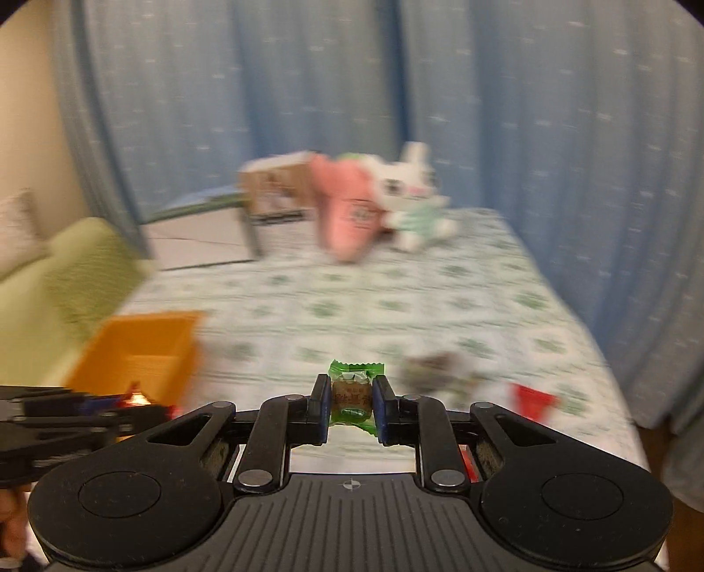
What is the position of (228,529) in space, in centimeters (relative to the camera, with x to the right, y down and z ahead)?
(-2.0, 3.7, 4.2)

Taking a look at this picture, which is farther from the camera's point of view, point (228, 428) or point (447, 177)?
point (447, 177)

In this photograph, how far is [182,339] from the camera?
0.37m

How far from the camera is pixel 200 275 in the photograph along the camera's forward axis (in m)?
0.64

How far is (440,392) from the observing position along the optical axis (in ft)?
1.03

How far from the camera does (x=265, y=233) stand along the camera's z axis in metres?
0.64

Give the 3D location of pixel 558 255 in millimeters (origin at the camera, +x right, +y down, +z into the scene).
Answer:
(561, -134, 758)

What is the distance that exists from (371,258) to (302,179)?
19.2 centimetres

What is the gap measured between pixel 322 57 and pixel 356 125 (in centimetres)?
21.9

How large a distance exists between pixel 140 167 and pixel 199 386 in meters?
1.17

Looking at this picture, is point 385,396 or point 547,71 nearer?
point 385,396

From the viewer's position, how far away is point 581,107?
0.51 metres

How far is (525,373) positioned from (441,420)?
31.6 centimetres

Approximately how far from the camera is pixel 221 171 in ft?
3.08

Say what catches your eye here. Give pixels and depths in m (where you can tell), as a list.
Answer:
- green sofa (66, 273)
- green wrapped candy (354, 391): 0.133 m

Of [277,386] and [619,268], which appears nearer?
[277,386]

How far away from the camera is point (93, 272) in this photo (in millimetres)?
1026

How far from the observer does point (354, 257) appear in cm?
57.6
